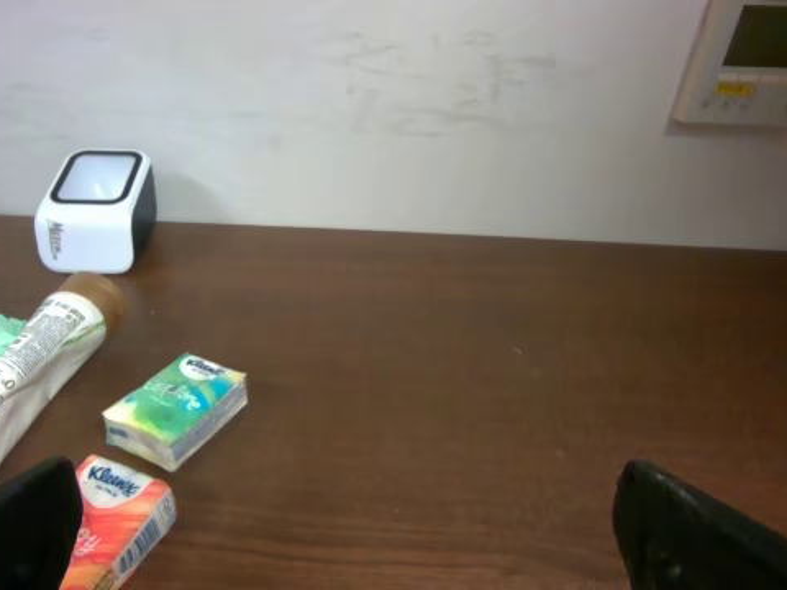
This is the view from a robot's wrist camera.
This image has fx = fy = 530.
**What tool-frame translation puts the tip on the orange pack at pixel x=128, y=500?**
4.2 inches to the left, 5.2 inches down, 4.9 inches forward

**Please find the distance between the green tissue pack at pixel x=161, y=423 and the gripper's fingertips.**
9.3 inches

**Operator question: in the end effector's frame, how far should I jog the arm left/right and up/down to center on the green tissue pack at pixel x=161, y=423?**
4.1 inches to the left, 4.8 inches down

